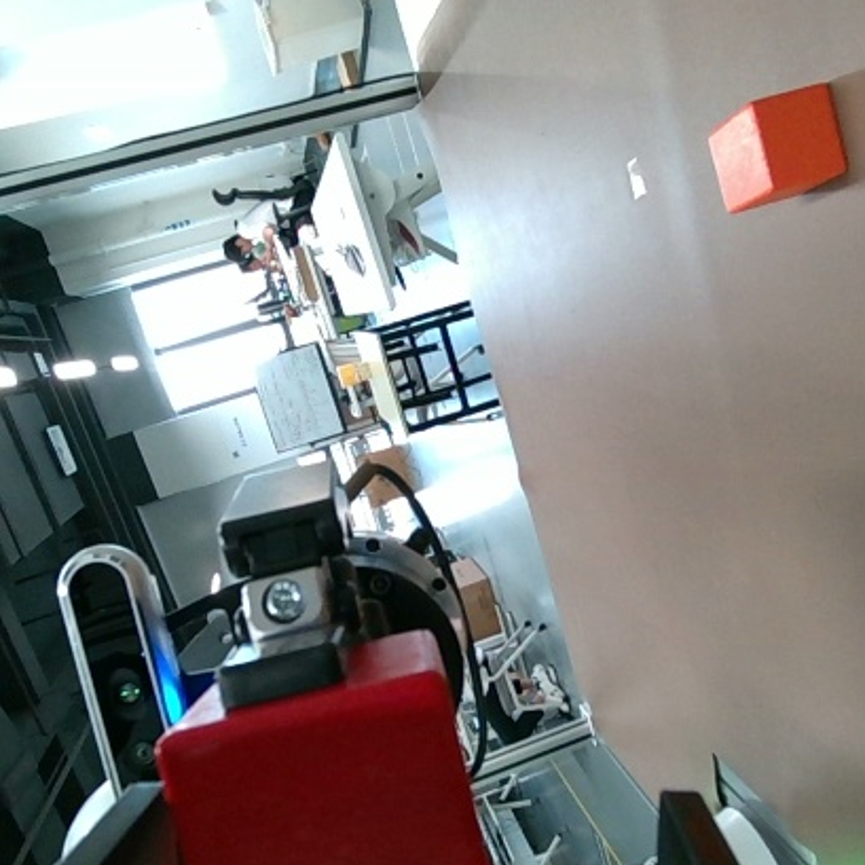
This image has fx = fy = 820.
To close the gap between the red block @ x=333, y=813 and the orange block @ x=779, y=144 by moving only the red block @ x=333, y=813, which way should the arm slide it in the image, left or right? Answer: Right
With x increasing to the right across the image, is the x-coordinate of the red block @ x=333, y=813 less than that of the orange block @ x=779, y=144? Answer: Yes
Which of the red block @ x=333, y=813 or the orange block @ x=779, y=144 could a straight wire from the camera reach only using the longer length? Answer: The orange block
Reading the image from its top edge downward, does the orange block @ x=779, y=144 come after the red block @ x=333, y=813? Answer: No
